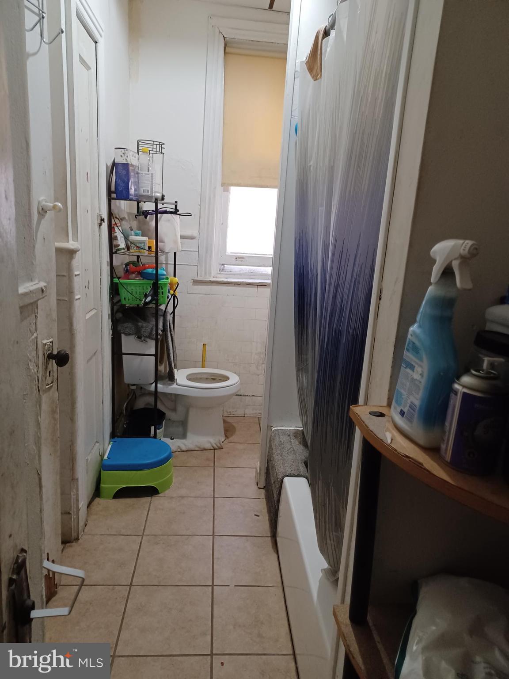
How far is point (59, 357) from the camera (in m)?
1.517
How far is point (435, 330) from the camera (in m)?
0.639
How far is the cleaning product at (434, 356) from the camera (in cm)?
67.1
